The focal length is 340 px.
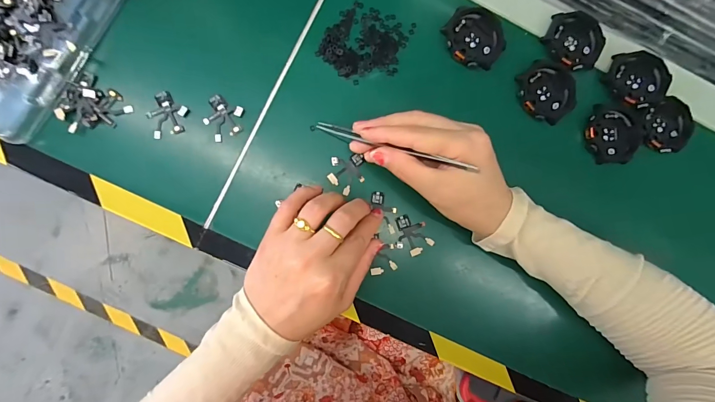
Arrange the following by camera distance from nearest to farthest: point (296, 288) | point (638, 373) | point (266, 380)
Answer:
point (296, 288) < point (638, 373) < point (266, 380)

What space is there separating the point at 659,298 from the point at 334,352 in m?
0.353

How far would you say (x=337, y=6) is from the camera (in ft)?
0.966

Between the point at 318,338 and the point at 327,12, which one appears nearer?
the point at 327,12

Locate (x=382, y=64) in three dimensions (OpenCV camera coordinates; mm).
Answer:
(22, -120, 298)

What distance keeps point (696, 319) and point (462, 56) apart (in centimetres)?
26.8

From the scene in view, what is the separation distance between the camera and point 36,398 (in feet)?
3.183

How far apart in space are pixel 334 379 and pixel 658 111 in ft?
1.448

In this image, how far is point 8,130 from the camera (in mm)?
255

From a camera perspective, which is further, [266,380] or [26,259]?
[26,259]

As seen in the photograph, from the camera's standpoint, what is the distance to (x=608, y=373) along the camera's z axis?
11.60 inches

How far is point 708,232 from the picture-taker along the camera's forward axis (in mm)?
408

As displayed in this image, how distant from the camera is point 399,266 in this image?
291 mm

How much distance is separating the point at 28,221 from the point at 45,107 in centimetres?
99.9

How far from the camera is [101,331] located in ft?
3.232

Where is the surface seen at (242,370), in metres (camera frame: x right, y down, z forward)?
(-0.085, 0.126, 0.252)

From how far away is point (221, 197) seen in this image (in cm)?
28.1

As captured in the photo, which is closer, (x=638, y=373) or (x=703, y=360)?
(x=703, y=360)

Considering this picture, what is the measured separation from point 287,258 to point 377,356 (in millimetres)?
260

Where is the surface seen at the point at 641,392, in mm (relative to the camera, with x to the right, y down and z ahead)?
(238, 161, 285)

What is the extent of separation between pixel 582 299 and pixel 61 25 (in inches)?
17.94

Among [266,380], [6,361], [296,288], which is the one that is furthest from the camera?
[6,361]

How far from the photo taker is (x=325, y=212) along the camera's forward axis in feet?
0.812
